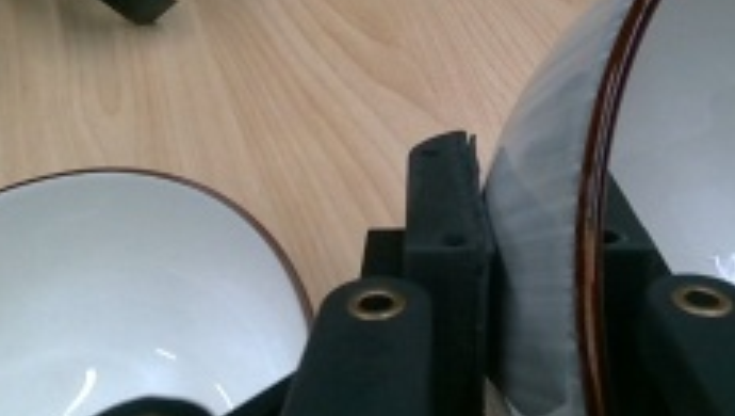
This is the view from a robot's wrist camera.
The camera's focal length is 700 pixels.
<question>From the camera, how far is point [151, 43] (millimetres)?</question>
<answer>About 329 mm</answer>
<question>How far does point [161, 184] lie from the point of view of this shot (millimetres)?</question>
<answer>About 169 mm</answer>
<question>Checking: how far is point [161, 184] from point [298, 1] (millimetres)?</question>
<answer>About 202 mm</answer>
<question>Work out how far point [212, 148] is from the camera's viewpoint. Use millimetres.</question>
<answer>About 296 mm</answer>
